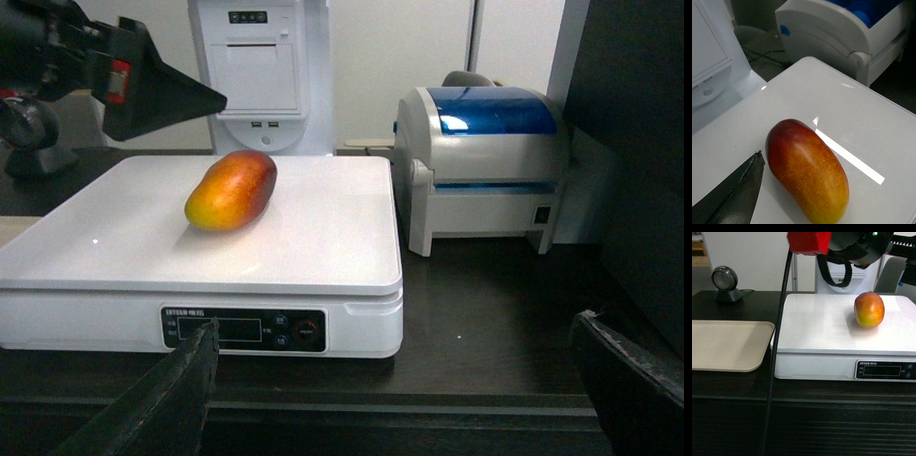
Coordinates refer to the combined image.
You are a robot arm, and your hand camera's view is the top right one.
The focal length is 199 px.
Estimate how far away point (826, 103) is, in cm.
29.8
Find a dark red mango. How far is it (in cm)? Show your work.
Position in the image: (807, 170)
Endpoints: (786, 189), (833, 153)
Size in the image = sqrt((833 - 786)**2 + (189 - 153)**2) = 59 px
True size ~ 5.5 cm
Distance from the camera = focal length * true size / size in the image = 199 * 5.5 / 59 = 18.6 cm
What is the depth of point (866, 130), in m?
0.27
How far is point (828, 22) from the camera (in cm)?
30.3
